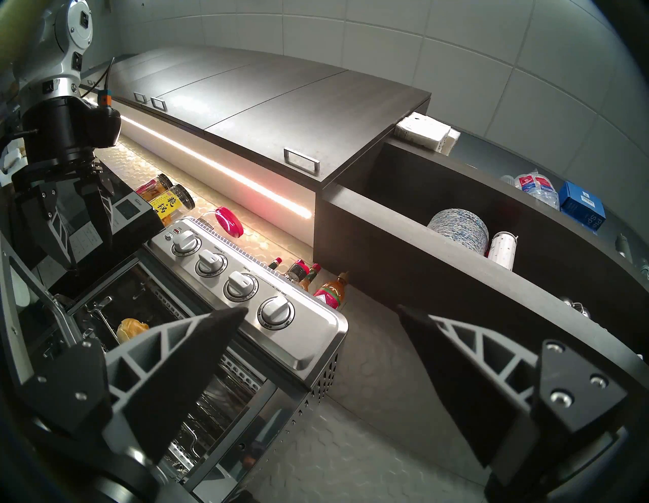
Which lies at the greater depth: the surface at [438, 307] or the surface at [235, 203]? Answer: surface at [235, 203]
Where along the depth axis is the surface at [201, 177], counting from the camera? [centimeters] Digits only. Answer: 107.8
Does the surface at [206, 475] appear closer to the camera than the surface at [348, 208] in this picture? Answer: Yes
the depth at the surface at [365, 415]? [centimeters] Digits only. Answer: 56.9
What depth would a depth sensor at the camera report for the surface at [459, 138]? [centimeters] Digits only. Answer: 157.6
how far apart the surface at [459, 138] and the surface at [348, 208]
[centimeters] Digits only. Answer: 146.0
